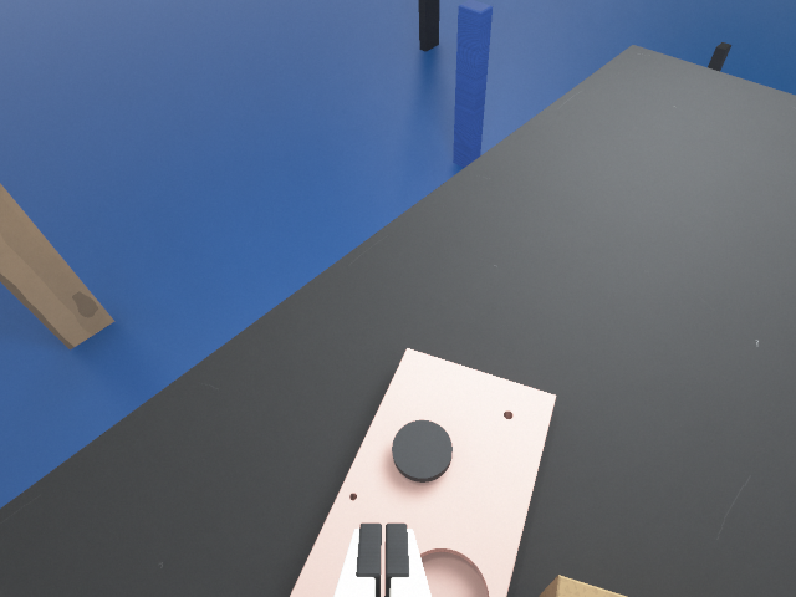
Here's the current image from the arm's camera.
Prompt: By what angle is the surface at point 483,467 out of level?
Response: 0 degrees

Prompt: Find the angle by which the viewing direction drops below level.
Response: 51 degrees

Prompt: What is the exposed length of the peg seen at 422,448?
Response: 0.6 cm

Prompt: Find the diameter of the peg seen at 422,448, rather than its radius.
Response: 3.3 cm

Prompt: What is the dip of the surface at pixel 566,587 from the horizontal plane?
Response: 1 degree

